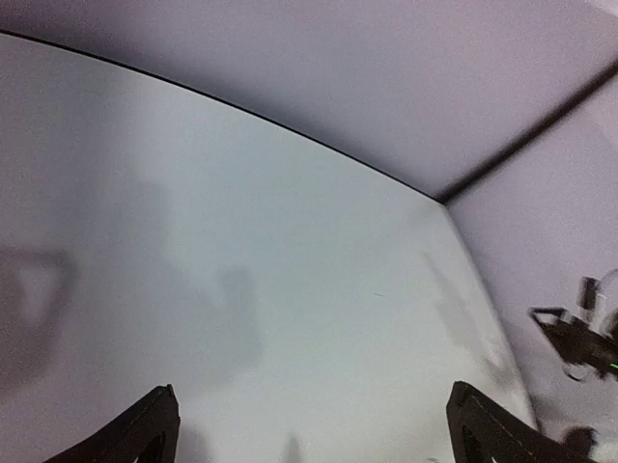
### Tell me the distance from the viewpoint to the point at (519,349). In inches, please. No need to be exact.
~28 inches

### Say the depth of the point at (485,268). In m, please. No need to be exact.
~0.82 meters

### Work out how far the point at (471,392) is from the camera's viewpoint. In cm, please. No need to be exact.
~8 centimeters

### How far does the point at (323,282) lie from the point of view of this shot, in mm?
~431 millimeters

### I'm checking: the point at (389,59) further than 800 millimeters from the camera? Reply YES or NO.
NO

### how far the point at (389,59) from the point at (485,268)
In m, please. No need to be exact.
~0.62 meters

